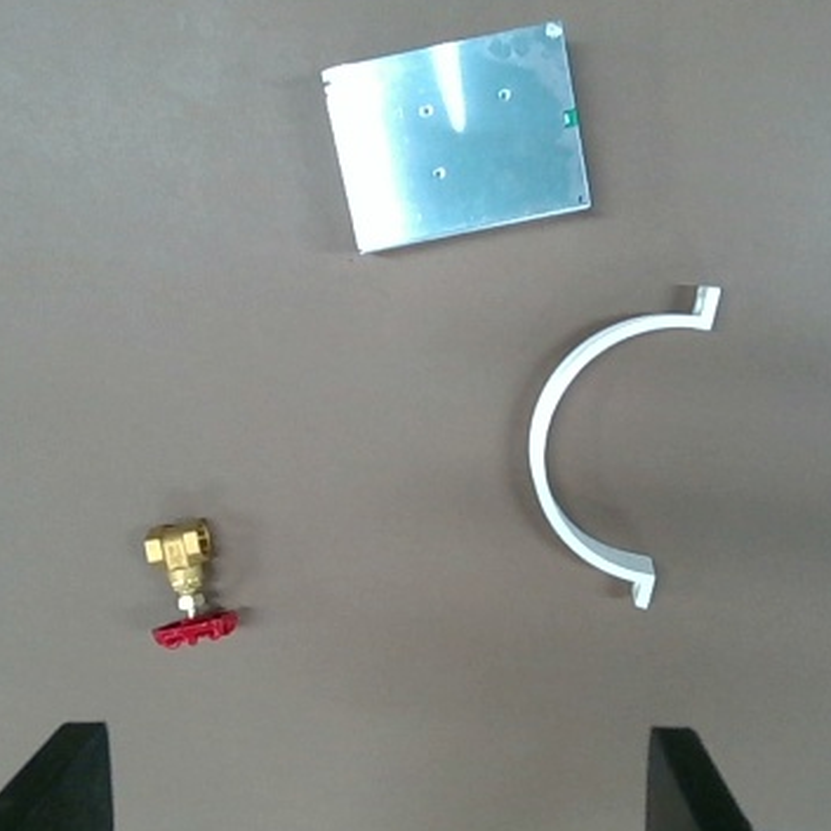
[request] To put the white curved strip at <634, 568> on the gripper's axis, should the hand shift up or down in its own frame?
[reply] down
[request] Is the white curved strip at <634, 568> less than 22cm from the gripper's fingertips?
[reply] no
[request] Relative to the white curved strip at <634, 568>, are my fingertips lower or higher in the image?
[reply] lower
